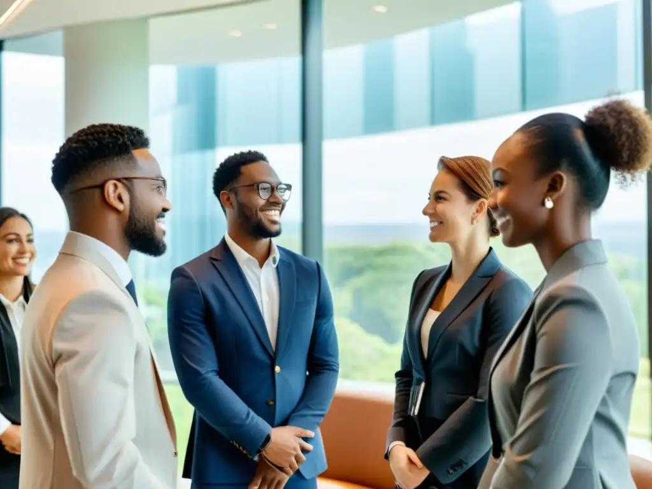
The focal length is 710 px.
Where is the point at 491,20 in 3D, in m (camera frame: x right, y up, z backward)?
(1.04, 1.41, -4.47)

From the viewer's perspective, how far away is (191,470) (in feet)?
8.94

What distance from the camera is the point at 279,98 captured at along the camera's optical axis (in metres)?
5.31

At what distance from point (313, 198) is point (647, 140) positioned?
144 inches

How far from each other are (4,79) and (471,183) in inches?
229

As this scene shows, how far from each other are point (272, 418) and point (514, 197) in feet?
4.62

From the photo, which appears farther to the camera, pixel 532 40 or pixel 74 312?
pixel 532 40

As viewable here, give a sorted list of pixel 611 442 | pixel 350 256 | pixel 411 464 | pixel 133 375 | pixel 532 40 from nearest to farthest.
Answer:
pixel 611 442 → pixel 133 375 → pixel 411 464 → pixel 532 40 → pixel 350 256

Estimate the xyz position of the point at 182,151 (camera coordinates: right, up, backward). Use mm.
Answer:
(-1128, 733, -5582)

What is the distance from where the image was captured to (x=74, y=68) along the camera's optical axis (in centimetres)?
589

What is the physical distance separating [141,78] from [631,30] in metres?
3.71

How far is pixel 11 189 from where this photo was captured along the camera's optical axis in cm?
680

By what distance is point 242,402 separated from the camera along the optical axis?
257cm

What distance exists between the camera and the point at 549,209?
158 cm

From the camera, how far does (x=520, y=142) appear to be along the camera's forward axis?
5.35 feet

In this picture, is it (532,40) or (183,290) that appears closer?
(183,290)

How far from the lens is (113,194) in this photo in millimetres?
1905

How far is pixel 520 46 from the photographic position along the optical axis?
14.1 ft

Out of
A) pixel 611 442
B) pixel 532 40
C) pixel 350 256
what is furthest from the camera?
pixel 350 256

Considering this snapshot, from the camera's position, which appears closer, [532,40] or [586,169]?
[586,169]

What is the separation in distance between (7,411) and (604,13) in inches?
145

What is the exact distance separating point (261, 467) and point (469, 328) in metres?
0.90

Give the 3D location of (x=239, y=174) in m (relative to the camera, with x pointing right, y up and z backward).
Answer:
(-0.35, 0.29, -2.88)
